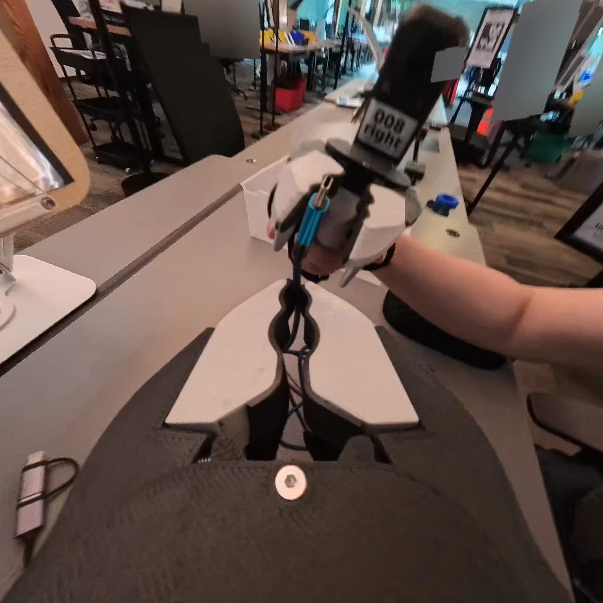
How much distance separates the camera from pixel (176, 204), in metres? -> 0.551 metres from the camera.
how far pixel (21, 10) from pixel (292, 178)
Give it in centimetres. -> Approximately 312.8 centimetres.
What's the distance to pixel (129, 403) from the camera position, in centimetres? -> Pixel (129, 403) sits about 6.8 centimetres away.
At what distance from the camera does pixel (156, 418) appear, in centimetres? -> 6.5 centimetres or so.
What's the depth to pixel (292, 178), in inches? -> 5.4 inches from the camera.
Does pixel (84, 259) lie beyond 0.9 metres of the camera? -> nope
